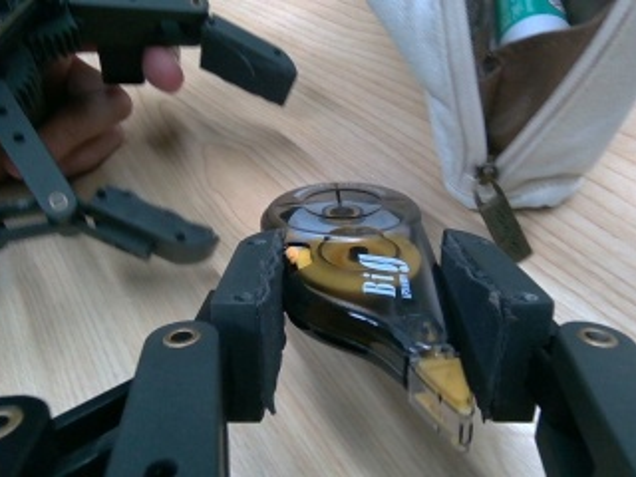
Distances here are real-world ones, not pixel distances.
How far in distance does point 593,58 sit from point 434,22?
0.117 ft

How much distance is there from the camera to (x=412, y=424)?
0.374 ft

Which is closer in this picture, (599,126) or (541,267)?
(599,126)

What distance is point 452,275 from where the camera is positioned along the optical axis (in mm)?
86

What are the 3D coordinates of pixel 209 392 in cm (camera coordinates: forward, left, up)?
(5.6, 1.4, -2.0)

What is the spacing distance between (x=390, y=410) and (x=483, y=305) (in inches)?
2.25

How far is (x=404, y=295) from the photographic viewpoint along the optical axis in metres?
0.085

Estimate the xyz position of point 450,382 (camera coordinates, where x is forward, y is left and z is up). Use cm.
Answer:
(7.3, -2.3, -2.5)

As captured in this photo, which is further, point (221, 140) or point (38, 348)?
point (221, 140)

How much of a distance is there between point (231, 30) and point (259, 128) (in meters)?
0.048

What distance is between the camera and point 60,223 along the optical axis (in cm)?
13.1

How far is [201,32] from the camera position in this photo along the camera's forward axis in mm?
174

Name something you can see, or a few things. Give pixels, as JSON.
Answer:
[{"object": "clear correction-tape dispenser", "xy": [344, 225]}]

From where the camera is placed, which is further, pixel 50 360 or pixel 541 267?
pixel 50 360

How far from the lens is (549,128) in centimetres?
11.1

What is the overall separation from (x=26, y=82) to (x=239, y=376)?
0.439 ft

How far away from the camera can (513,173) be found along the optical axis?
0.419 ft

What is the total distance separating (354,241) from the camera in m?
0.095
